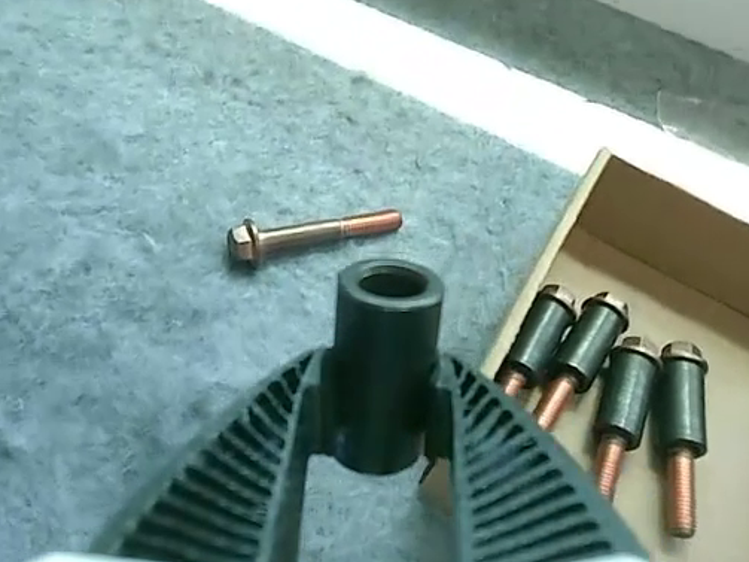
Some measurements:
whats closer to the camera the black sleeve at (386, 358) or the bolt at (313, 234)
the black sleeve
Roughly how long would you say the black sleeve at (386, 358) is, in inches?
1.6 inches
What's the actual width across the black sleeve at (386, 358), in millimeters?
18 millimeters
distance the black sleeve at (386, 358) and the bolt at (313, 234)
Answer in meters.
0.170 meters
